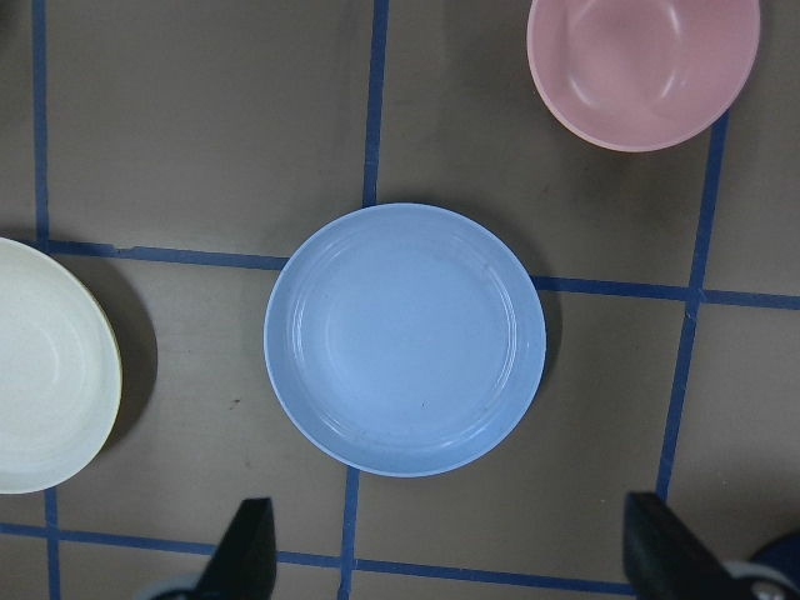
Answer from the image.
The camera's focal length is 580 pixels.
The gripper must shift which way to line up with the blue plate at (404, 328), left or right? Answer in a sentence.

Aligning the TCP with the blue plate at (404, 328) requires a shift to the left.

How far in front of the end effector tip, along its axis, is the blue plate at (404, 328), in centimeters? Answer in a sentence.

Along where the gripper points, the separation between its tips and the blue plate at (404, 328) is 27.7cm.

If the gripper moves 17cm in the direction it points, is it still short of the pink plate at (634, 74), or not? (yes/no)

yes

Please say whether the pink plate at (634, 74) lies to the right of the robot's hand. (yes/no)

yes

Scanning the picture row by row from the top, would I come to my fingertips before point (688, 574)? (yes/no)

Yes.

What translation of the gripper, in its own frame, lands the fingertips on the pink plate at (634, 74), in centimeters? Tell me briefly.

Shift 14.3cm right, 18.3cm up and 25.3cm forward.

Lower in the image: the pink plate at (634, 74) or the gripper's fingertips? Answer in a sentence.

In the image, the gripper's fingertips appear lower than the pink plate at (634, 74).

